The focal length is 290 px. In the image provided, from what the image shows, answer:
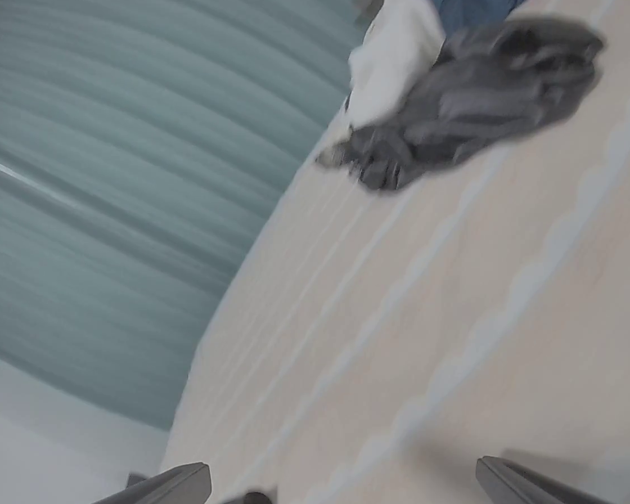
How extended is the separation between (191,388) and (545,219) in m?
1.106

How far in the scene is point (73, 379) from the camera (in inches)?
69.73

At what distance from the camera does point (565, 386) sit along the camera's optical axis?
0.070 metres

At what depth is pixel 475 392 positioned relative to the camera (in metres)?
0.100

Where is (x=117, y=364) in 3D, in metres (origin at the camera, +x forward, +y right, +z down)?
(1.780, -1.450, 0.738)

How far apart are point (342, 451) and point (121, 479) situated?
2.594 m

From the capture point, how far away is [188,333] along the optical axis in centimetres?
177.4

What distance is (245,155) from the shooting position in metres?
1.476

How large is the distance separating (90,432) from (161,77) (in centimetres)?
245.9

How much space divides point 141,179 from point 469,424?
1.726m

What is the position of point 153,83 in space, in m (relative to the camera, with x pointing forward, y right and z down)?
(1.289, -0.785, -0.858)

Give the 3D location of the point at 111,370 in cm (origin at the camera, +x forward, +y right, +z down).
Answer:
(179.2, -153.6, 79.4)

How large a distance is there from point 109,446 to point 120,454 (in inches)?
4.26

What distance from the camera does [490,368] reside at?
100 millimetres

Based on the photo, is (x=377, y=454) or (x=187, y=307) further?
(x=187, y=307)

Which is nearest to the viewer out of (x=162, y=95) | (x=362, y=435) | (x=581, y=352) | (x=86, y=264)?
(x=581, y=352)

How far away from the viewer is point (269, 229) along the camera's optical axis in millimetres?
1039

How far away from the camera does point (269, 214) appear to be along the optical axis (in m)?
1.591

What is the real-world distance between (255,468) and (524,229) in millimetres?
289

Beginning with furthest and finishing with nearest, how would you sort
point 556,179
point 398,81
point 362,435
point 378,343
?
point 398,81 → point 378,343 → point 362,435 → point 556,179

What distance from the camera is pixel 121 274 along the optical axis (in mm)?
1586

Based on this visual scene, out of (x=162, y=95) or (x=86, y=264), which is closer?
(x=162, y=95)

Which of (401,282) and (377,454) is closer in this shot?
(377,454)
